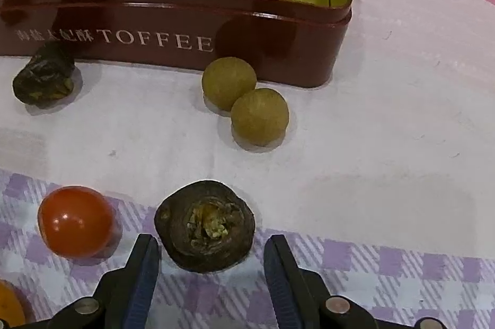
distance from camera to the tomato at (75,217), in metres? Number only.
0.11
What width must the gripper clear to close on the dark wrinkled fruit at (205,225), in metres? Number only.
0.03
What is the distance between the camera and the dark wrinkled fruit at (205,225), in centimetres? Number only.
11
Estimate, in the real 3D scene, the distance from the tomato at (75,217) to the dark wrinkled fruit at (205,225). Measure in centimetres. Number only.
5
